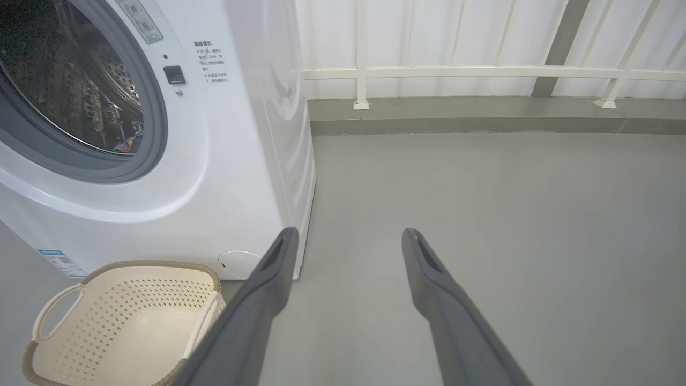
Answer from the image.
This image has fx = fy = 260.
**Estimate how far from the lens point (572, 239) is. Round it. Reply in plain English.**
Point (572, 239) is at a depth of 61 centimetres.

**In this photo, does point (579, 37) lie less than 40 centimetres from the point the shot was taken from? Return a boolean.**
False

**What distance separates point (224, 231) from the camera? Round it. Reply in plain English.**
The estimated depth of point (224, 231) from the camera is 47 centimetres.

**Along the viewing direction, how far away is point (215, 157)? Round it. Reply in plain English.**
The distance between the lens and point (215, 157) is 38 centimetres.

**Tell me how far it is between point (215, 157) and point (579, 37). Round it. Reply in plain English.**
Point (215, 157) and point (579, 37) sit about 136 centimetres from each other.

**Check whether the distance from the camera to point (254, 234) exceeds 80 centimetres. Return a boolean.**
False

